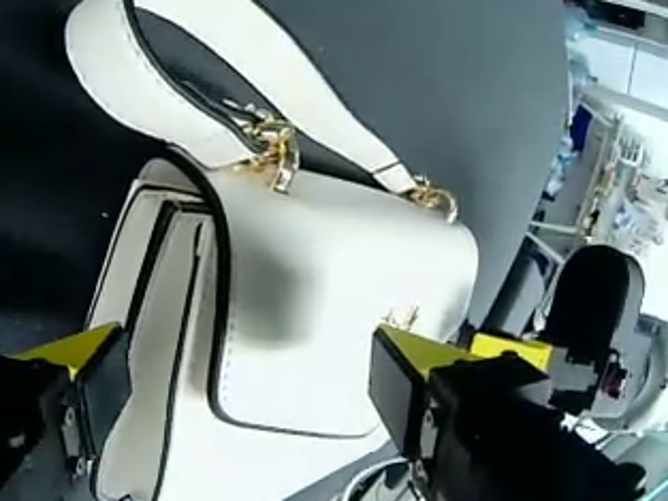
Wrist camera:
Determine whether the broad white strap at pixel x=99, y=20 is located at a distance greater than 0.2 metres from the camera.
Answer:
No
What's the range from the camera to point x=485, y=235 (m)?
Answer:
0.48
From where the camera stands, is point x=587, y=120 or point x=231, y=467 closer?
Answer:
point x=231, y=467
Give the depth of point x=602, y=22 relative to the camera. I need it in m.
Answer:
3.33
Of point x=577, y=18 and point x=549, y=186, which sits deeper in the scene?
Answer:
point x=549, y=186
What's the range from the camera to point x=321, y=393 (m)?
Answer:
0.15
